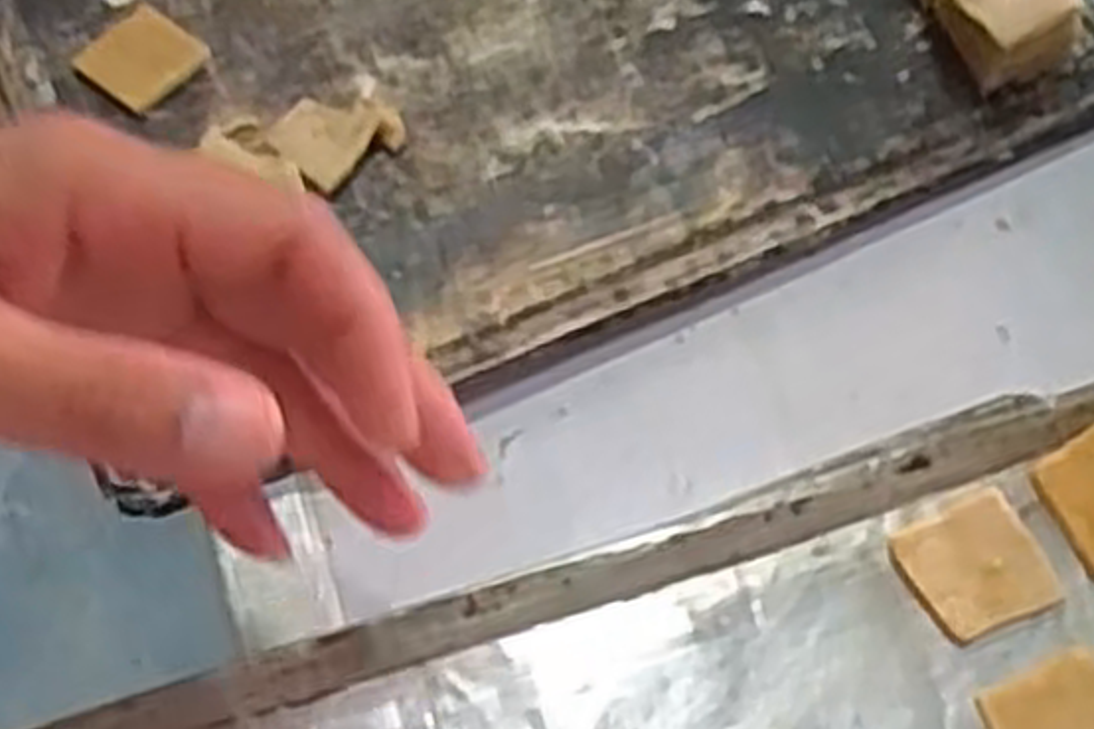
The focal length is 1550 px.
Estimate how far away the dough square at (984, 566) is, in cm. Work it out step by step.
Endpoints: (937, 505), (1009, 627)
Real span ~ 3.5 cm
Span in the image = sqrt((1009 - 937)**2 + (627 - 505)**2) = 142 px
Distance = focal length * real span / span in the image = 1550 * 3.5 / 142 = 38.2 cm
